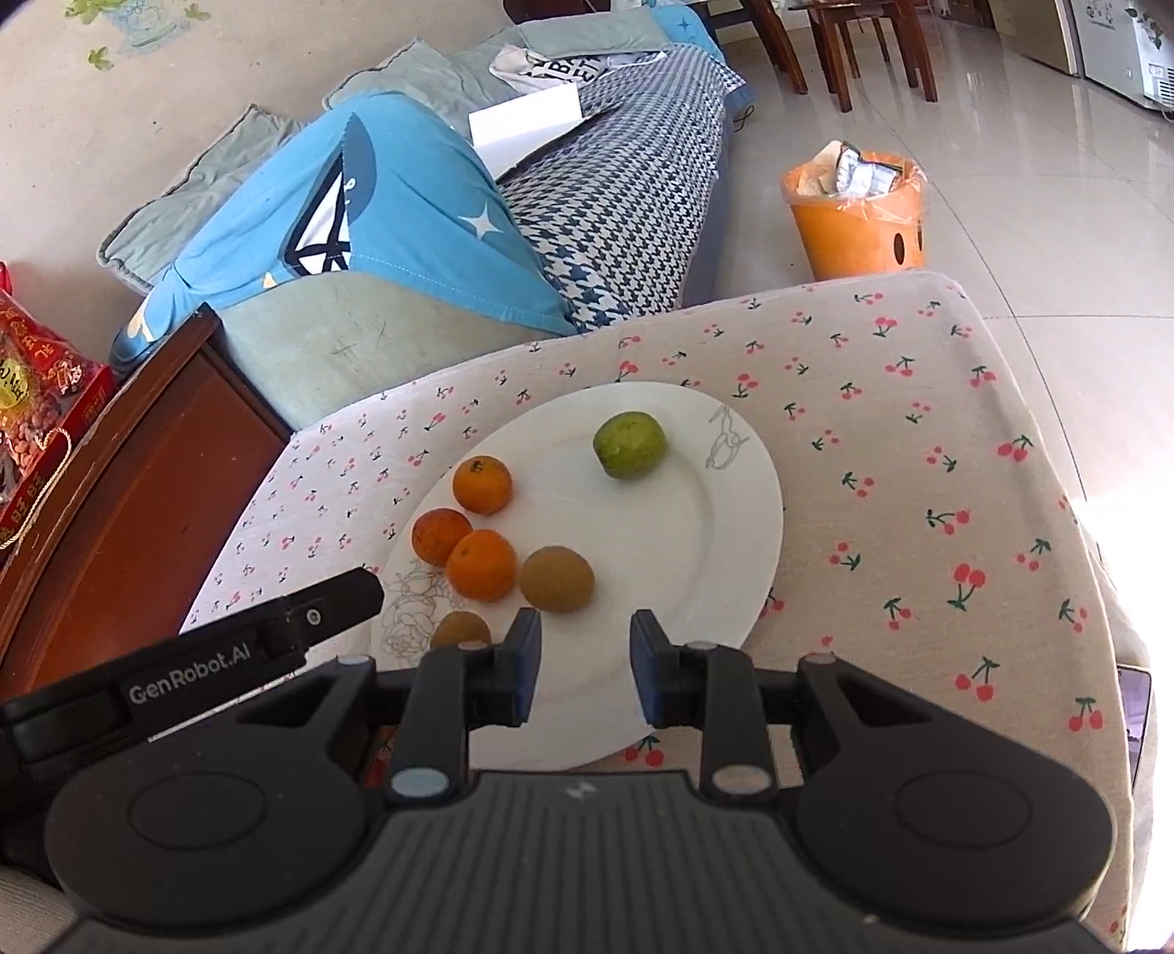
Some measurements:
Question: Please identify which of the orange waste bin and the white plate is nearest the camera. Return JSON.
Answer: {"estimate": "white plate"}

Question: Please estimate how far the green fruit at (x=629, y=446) lies from the orange waste bin at (x=855, y=220). Use inches. No need to be exact. Return JSON.
Answer: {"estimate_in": 21}

Question: How far from the camera would you say the green fruit is? Use inches. No need to be exact. Return JSON.
Answer: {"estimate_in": 10}

